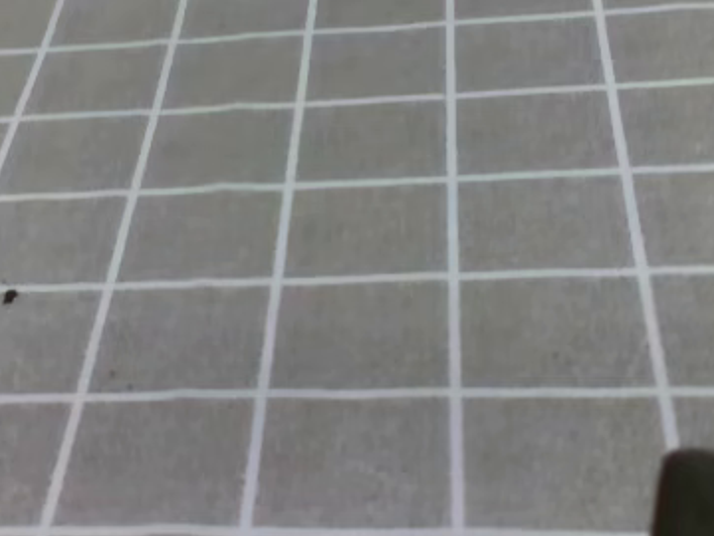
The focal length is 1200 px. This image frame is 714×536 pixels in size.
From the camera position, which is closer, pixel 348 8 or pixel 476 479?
pixel 476 479

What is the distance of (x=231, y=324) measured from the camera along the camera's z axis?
0.344 metres

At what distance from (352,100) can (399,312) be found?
0.099 meters

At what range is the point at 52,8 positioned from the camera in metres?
0.466

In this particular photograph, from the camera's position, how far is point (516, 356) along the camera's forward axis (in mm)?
325

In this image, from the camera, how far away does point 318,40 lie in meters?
0.434

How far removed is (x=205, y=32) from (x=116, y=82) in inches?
1.55

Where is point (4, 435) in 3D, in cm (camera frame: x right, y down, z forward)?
(-9.5, 4.6, 32.3)

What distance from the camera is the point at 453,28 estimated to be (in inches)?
16.84

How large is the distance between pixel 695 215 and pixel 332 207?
0.105 m

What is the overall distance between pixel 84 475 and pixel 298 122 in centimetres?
14.7

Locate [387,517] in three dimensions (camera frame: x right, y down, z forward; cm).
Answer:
(0.7, 6.0, 29.5)

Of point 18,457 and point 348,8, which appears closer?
point 18,457

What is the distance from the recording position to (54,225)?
15.00 inches

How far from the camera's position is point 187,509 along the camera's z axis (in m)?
0.302

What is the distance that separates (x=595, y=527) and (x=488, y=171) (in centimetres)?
12.6

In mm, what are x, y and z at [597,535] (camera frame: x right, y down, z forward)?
(55, 61, 287)

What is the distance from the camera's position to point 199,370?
333mm

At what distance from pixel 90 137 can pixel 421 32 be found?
0.123 m

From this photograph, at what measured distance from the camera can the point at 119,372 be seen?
0.336m

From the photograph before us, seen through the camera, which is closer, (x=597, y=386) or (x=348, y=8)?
(x=597, y=386)
